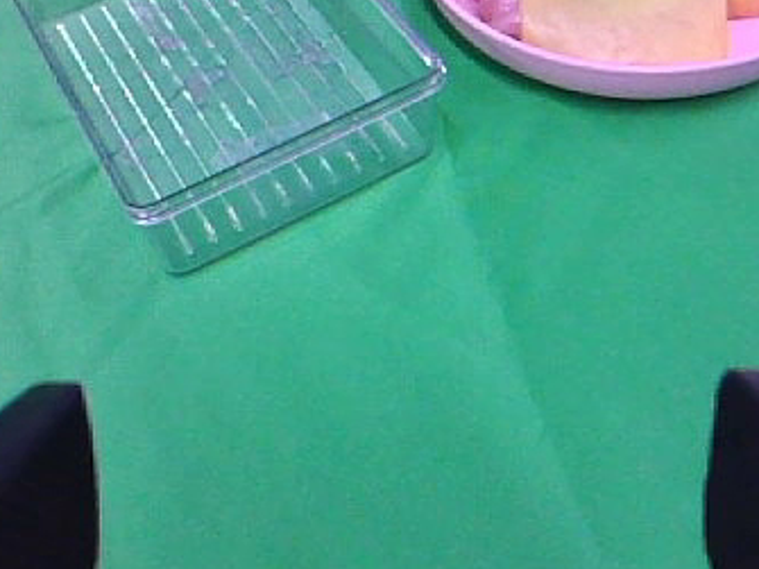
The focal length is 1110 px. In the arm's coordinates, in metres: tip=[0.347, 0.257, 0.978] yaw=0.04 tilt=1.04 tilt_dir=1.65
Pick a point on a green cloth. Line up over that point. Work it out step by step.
Green cloth: at (404, 436)
Where the gripper would land: below the picture
Gap right in the picture ≈ -0.010 m
Gap up in the picture ≈ 0.118 m
Picture right, in the arm's axes = (cos(yaw), sin(yaw)) = (cos(0.04), sin(0.04)) = (0.999, 0.040)
Picture up, in the arm's axes = (-sin(yaw), cos(yaw)) = (-0.040, 0.999)
Move = gap right × picture right + gap up × picture up = -0.010 × (0.999, 0.040) + 0.118 × (-0.040, 0.999) = (-0.015, 0.117) m
Goal = tip + move = (0.347, 0.257) + (-0.015, 0.117) = (0.332, 0.374) m
Length of the move = √((-0.015)² + 0.117²) = 0.118 m
Already lined up (within 0.02 m)? 0.118 ≥ 0.02, so no
